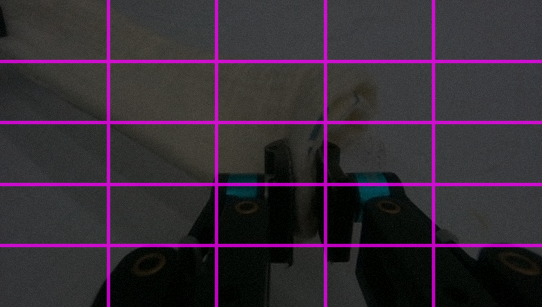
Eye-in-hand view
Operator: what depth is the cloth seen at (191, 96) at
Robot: 180 mm
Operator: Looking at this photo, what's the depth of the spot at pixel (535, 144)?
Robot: 153 mm
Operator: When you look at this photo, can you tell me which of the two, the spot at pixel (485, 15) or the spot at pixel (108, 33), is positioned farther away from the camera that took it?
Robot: The spot at pixel (485, 15)
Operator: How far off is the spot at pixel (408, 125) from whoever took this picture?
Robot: 173 mm
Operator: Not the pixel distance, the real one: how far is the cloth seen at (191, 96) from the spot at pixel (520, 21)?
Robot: 271 mm
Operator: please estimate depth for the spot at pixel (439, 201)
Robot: 139 mm
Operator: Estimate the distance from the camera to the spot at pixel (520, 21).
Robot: 228 mm
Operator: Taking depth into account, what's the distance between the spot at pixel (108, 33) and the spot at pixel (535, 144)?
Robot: 283 mm
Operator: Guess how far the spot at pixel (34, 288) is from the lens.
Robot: 135 mm
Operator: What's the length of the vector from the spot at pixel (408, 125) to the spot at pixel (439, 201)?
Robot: 54 mm
